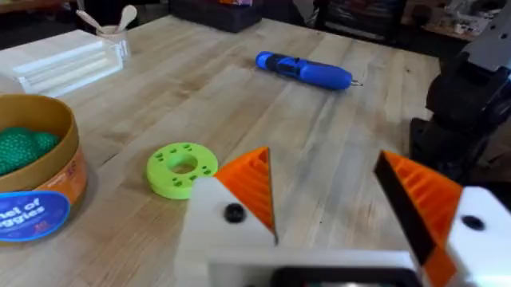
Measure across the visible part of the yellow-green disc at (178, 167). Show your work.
True span ≈ 8.6 cm
Opposite edges: (154, 191), (202, 146)
Span in pixels = √((202 − 154)² + (191 − 146)²) = 66 px
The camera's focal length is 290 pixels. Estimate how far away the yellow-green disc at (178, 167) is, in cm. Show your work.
Depth = focal length × true span / span in pixels = 290 × 8.6 / 66 = 37.8 cm
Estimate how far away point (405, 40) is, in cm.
151.5
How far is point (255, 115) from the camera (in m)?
0.500
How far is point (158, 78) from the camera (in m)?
0.572
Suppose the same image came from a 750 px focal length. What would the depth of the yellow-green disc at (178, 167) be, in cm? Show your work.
Depth = focal length × true span / span in pixels = 750 × 8.6 / 66 = 97.7 cm
